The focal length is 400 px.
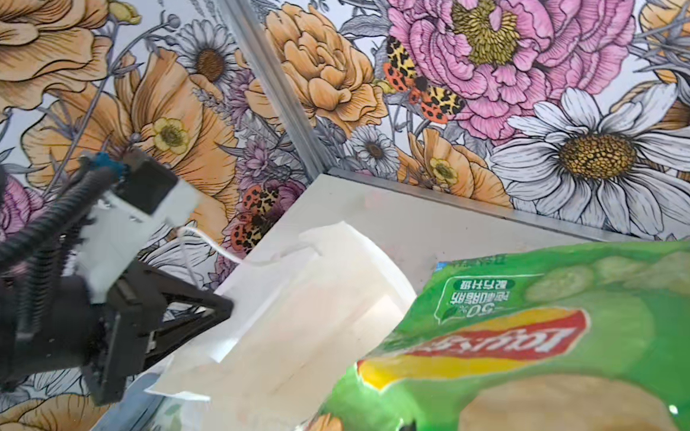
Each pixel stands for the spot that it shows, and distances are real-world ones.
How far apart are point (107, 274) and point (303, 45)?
0.592 m

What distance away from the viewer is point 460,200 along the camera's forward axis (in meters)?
0.754

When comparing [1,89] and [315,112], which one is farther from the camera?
[315,112]

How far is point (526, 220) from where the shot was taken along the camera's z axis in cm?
65.7

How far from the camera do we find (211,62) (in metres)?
0.800

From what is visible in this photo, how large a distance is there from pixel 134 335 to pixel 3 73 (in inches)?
20.29

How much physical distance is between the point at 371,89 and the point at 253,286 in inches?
18.02

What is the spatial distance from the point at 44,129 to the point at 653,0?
0.793m

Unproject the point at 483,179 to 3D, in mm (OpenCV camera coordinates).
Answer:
(255, -59, 693)

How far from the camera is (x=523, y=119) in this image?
55.4cm

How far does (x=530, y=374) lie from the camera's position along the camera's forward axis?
0.289 feet

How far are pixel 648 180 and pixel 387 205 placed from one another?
0.465 meters

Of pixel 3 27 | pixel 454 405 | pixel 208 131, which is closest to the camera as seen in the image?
pixel 454 405

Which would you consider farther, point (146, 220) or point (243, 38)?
point (243, 38)

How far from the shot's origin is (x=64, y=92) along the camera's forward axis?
0.667 meters

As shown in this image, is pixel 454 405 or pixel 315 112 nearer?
pixel 454 405

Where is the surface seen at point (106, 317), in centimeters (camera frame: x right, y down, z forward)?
(-14.6, 6.1, 28.7)

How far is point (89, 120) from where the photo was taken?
693mm

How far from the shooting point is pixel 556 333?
0.331 ft

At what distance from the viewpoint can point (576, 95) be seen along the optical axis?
0.475m

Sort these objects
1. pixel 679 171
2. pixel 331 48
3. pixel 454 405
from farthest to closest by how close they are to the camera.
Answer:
pixel 331 48 > pixel 679 171 > pixel 454 405

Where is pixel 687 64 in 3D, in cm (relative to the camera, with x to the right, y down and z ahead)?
(36.8, -15.3, 36.9)

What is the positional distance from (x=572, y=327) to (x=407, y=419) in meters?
0.051
